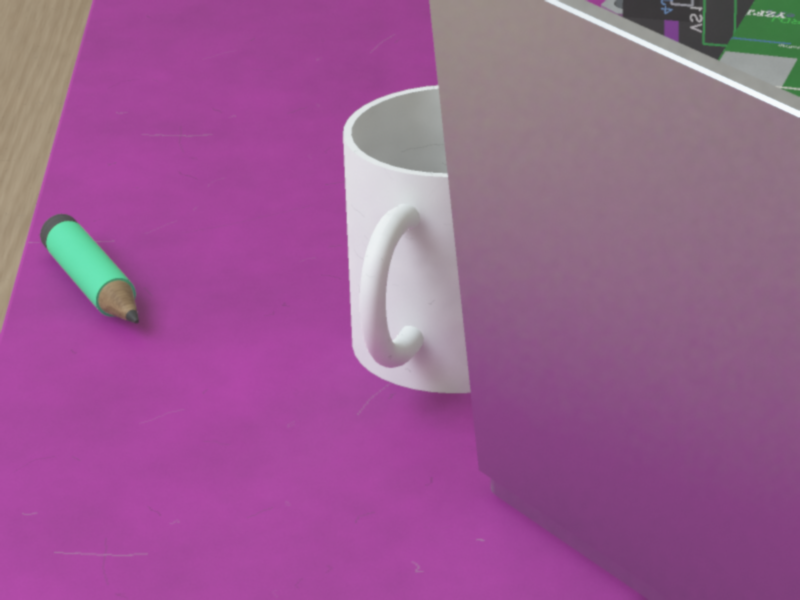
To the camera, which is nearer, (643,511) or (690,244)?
(690,244)

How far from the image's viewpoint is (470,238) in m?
0.94

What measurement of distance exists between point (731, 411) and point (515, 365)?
0.12 m

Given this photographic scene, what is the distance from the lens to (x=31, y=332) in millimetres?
1121

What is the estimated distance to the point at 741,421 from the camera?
0.85m

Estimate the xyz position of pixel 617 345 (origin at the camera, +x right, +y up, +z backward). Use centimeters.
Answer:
(7.0, -1.5, -88.9)

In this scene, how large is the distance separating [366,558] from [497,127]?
16.7cm

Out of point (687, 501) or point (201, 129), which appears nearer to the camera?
point (687, 501)

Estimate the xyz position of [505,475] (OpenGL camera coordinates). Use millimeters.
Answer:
(38, -63, -985)

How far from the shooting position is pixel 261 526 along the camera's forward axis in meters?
0.99

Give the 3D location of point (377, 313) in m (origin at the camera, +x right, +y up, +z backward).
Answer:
(-0.008, -0.005, -1.018)

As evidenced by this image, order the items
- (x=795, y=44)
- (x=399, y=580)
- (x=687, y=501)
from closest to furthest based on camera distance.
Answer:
1. (x=687, y=501)
2. (x=399, y=580)
3. (x=795, y=44)

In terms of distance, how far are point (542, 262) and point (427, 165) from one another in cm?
21.0

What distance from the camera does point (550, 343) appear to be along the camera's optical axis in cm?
92.4

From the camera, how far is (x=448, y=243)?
103.7 centimetres

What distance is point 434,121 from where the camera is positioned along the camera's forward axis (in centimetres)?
110.3

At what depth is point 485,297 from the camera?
0.95 metres

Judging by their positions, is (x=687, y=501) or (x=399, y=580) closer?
(x=687, y=501)

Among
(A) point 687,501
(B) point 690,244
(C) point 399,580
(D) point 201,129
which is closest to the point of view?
(B) point 690,244

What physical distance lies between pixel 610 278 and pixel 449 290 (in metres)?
0.18

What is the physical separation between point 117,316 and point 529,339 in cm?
24.4

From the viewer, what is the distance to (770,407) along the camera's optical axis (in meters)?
0.83
